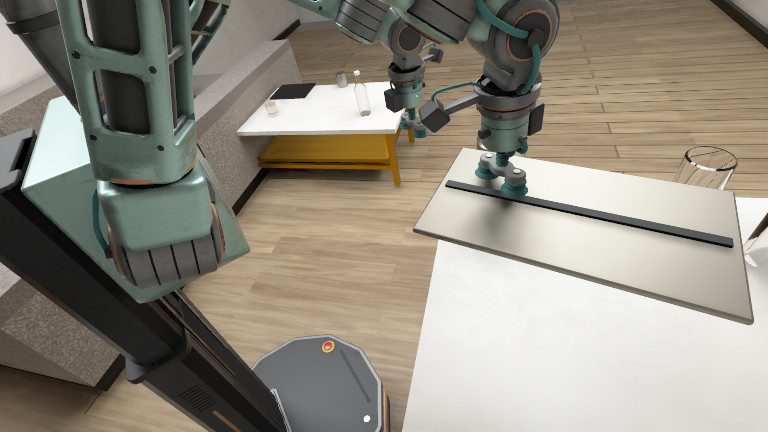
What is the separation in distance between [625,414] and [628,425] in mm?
14

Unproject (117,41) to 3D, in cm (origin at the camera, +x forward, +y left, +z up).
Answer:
(30.0, 21.2, 13.9)

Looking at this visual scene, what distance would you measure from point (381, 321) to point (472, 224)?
55.45 inches

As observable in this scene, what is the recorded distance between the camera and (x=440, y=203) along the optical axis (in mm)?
476

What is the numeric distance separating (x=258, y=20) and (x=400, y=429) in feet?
16.403

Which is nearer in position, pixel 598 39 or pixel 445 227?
pixel 445 227

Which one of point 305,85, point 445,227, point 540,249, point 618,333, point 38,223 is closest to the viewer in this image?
point 540,249

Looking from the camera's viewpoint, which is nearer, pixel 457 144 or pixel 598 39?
pixel 457 144

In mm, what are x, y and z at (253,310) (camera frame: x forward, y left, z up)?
(1930, 667, -483)

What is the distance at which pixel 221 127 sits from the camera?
2282 millimetres

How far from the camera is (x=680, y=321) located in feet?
1.986

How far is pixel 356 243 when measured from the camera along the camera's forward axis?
2157mm

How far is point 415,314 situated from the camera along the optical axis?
1.759m

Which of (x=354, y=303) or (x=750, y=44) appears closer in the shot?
(x=354, y=303)

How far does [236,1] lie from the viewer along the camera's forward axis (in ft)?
14.404

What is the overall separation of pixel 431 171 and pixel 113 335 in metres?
2.102

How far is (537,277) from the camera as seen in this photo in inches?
27.91

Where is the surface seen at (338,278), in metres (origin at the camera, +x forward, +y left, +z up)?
(1.991, 0.240, -0.330)

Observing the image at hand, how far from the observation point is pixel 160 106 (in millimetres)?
325

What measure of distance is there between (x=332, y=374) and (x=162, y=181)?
114.9 centimetres

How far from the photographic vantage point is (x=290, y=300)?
6.356ft

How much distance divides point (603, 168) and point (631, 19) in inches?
102.22

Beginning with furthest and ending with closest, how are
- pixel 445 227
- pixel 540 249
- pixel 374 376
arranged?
pixel 374 376 → pixel 445 227 → pixel 540 249
